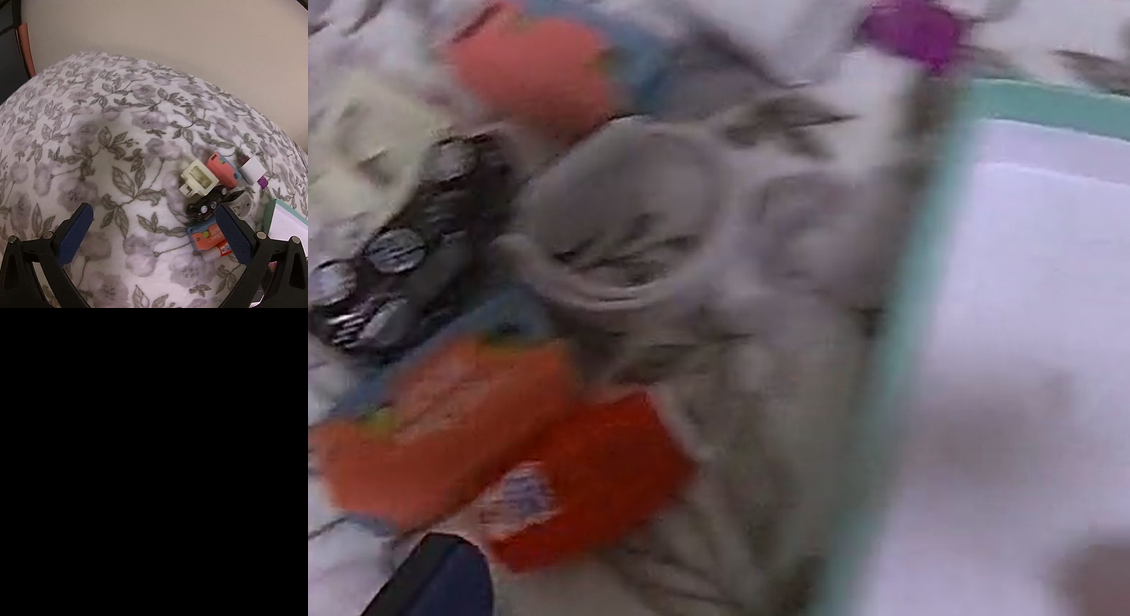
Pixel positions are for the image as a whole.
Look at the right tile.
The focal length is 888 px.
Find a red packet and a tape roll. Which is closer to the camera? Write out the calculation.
Red packet: at (588, 475), depth ≈ 18.1 cm
Tape roll: at (634, 218), depth ≈ 23.4 cm
Compare the depths: 18.1 < 23.4
Closer to the camera: red packet
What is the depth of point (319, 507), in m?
0.20
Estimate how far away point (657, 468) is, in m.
0.18
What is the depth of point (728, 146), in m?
0.24
